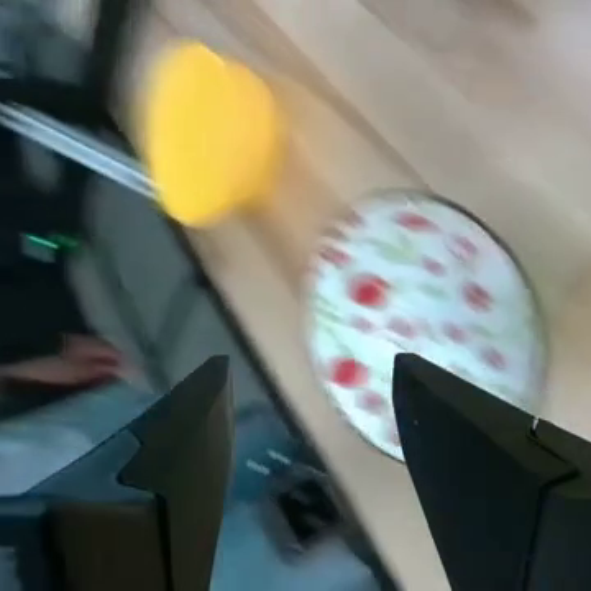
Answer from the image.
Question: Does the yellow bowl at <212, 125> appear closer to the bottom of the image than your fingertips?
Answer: No.

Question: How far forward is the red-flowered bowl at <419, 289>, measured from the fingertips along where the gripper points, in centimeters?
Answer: 15.2 cm.

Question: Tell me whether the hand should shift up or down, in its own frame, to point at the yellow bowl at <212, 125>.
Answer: Up.

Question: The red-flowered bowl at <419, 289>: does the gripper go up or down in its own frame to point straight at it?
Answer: Down.

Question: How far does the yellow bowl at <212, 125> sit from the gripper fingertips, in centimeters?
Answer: 28.9 cm.

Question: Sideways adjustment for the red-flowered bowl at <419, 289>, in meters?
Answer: 0.060 m right.

